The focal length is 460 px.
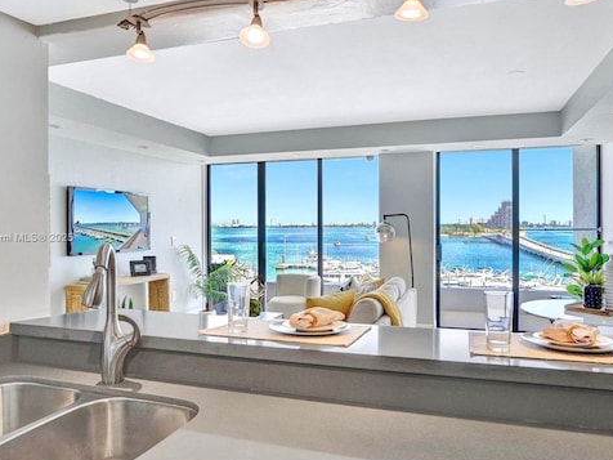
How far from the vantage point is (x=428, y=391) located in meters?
1.16

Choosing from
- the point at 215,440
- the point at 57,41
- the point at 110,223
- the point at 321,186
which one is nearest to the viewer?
the point at 215,440

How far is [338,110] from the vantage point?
15.3ft

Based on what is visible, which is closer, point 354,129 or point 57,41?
point 57,41

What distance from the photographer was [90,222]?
4.82 m

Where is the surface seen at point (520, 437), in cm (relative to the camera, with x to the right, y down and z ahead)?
(48, 46, 99)

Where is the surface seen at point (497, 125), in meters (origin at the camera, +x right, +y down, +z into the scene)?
(2.03, -1.11, 4.80)

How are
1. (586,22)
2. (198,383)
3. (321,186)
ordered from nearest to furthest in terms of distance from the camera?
(198,383), (586,22), (321,186)

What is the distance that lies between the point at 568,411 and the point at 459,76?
304 centimetres

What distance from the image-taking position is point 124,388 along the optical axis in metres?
1.36

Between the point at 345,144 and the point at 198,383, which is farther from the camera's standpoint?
the point at 345,144

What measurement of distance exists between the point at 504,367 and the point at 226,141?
5.29 m

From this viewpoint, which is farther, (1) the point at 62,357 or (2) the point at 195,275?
(2) the point at 195,275

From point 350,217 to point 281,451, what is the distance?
17.5 feet

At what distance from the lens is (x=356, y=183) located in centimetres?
624

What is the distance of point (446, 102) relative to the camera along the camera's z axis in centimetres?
433

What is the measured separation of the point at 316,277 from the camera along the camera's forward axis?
18.6ft

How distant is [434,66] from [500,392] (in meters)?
2.77

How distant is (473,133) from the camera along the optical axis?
4899 millimetres

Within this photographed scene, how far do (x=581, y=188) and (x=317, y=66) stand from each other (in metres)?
3.76

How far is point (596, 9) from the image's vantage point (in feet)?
7.94

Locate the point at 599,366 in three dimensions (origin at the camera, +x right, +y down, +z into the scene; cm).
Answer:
(70, 32, 106)

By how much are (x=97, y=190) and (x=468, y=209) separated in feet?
14.2
